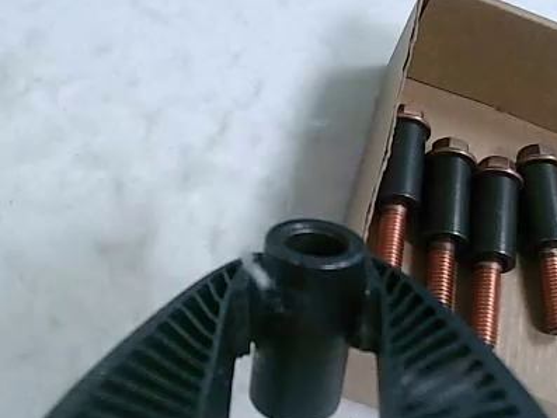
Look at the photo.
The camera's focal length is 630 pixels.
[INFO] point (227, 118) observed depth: 9.5 inches
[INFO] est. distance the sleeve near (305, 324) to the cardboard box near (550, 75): 7.0 inches
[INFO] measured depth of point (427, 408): 3.5 inches
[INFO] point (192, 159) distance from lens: 9.1 inches
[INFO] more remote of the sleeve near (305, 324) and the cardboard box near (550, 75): the cardboard box
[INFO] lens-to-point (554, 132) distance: 10.5 inches
